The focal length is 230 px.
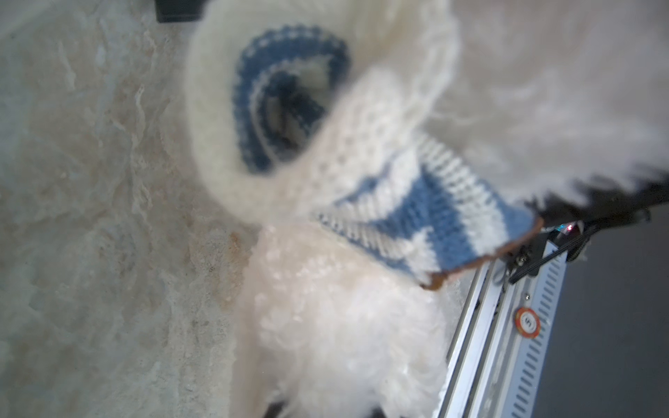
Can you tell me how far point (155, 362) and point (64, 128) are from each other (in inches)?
11.91

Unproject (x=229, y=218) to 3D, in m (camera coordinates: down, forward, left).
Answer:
(-0.005, 0.310, 0.124)

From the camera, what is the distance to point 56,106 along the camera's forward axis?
12.08 inches

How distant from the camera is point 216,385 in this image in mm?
265

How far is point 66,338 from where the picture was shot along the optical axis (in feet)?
0.827

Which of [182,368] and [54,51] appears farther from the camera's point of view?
[54,51]

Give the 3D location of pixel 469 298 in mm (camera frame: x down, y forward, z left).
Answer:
(104, 342, -216)

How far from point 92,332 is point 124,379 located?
6.0cm

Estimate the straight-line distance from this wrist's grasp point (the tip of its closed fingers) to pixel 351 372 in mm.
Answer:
41

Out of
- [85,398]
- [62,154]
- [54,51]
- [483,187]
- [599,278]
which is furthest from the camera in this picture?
[599,278]

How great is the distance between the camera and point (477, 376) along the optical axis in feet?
1.038

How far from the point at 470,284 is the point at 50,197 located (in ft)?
1.856

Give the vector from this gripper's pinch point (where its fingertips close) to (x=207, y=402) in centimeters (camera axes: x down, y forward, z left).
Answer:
(13.7, 16.6, 12.8)

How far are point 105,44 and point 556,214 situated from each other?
0.698 metres

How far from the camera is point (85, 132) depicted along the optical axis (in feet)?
1.001

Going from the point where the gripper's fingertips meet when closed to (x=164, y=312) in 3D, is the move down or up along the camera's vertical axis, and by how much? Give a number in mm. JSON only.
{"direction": "down", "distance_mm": 47}

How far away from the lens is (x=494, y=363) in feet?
1.058

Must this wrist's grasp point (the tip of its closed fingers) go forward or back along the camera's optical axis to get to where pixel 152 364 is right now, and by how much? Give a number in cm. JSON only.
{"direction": "forward", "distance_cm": 16.6}

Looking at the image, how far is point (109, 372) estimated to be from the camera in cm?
25.2

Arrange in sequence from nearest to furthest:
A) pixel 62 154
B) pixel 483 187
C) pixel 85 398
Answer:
pixel 483 187 < pixel 85 398 < pixel 62 154

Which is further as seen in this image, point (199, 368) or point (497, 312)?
point (497, 312)

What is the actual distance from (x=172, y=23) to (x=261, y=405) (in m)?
0.500

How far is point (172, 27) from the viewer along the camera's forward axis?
1.186ft

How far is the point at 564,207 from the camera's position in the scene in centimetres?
33.7

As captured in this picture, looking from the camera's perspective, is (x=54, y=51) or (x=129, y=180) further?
(x=54, y=51)

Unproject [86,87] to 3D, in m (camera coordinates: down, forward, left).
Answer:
(-0.174, 0.319, 0.323)

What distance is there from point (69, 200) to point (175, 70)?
0.707 feet
